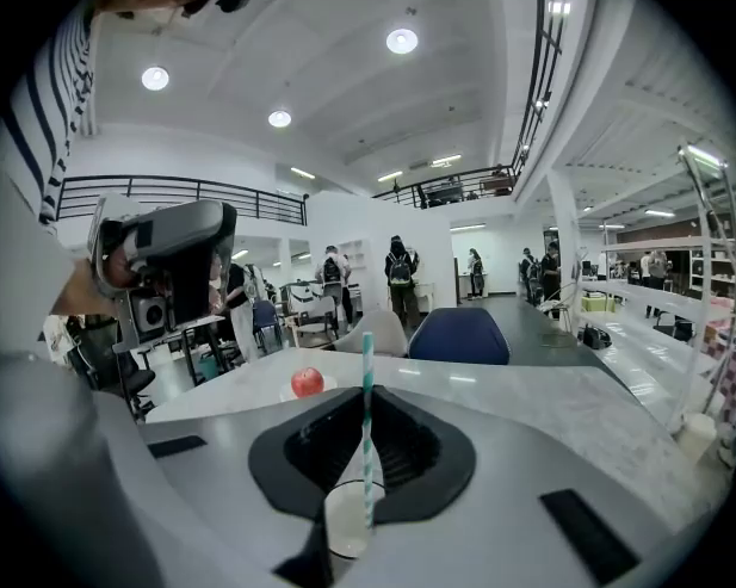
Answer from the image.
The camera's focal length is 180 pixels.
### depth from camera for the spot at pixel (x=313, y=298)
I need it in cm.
432.5 centimeters

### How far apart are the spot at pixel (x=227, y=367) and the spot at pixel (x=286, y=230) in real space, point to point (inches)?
147.6 inches

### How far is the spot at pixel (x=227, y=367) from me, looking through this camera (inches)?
85.9 inches

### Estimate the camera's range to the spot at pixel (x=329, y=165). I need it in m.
6.060 meters

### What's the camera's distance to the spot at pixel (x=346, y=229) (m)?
4.374 meters

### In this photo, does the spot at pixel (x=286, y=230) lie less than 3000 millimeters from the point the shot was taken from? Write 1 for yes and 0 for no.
0

